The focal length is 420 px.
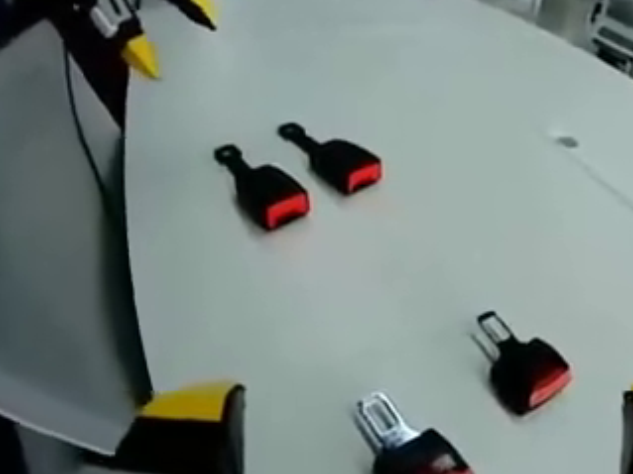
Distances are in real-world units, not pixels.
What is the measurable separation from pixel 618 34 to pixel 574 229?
116.99 inches

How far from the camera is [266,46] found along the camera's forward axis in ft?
2.43

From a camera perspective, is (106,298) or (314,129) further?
(314,129)

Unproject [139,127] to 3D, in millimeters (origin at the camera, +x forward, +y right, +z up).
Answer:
(519, -244, 139)

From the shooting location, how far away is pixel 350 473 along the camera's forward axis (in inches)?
9.31

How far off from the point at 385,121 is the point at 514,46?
60.1cm

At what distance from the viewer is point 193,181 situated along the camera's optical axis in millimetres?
442

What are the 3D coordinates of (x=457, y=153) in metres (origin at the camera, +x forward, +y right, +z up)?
(0.498, 0.175, 0.105)

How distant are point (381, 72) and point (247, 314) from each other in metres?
0.51

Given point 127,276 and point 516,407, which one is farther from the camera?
point 127,276

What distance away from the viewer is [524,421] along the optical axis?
0.25 metres

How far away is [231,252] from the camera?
37.0 centimetres

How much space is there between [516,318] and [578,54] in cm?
101.9

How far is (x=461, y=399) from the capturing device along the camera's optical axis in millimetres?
271

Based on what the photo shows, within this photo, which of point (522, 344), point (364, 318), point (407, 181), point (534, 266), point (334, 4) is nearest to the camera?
point (522, 344)

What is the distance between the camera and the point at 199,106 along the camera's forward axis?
1.851 feet

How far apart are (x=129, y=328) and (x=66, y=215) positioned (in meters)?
0.12

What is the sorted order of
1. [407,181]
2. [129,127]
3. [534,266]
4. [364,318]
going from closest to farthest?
1. [364,318]
2. [534,266]
3. [407,181]
4. [129,127]

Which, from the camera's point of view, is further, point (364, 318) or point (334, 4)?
point (334, 4)

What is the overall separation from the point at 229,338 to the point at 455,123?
43.0cm

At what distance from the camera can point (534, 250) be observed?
0.38 meters

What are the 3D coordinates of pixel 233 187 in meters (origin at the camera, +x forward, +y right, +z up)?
(0.434, -0.089, 0.050)

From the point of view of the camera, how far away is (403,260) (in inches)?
14.44
